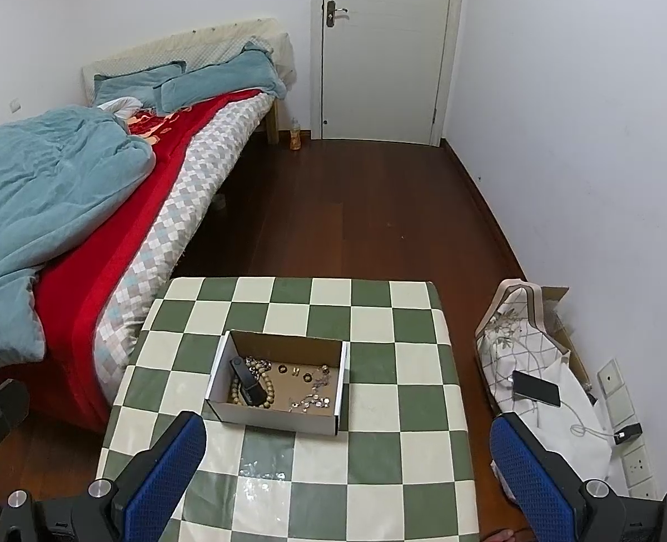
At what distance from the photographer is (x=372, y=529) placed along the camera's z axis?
0.335 m

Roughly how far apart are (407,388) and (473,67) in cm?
189.7

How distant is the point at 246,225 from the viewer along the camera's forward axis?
5.045 feet

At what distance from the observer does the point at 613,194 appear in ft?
2.279

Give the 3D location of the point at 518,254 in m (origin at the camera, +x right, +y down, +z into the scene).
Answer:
(0.762, -0.089, 1.274)

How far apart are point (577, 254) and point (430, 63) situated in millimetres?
1675

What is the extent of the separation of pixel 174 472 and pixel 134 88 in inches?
97.42

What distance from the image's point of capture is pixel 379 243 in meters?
1.446

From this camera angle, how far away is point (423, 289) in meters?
0.649

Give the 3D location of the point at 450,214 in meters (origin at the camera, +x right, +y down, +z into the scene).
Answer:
(0.585, -0.297, 1.652)

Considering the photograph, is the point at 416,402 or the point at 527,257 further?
the point at 527,257

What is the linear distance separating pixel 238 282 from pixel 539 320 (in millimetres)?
830

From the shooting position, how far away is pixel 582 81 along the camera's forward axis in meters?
0.752

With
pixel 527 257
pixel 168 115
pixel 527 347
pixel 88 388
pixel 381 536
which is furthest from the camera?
pixel 168 115

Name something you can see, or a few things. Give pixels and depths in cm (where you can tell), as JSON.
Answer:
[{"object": "open cardboard box", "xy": [275, 418], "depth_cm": 41.5}, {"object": "beaded bracelet", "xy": [268, 388]}, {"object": "phone", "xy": [536, 388], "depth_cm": 72.2}]

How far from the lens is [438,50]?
71.88 inches

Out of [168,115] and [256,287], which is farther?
[168,115]

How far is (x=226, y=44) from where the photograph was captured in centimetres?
175.5
